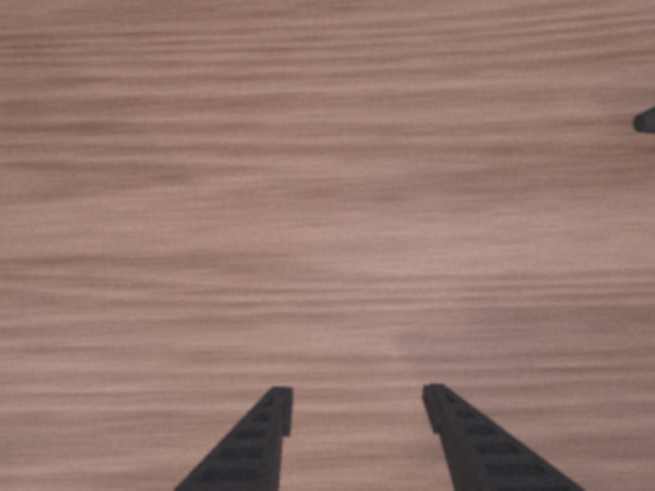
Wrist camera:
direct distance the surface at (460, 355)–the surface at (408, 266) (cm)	4
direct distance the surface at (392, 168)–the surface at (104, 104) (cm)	13
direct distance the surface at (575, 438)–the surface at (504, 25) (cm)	17
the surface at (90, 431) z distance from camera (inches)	7
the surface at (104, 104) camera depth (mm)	193
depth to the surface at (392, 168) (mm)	185
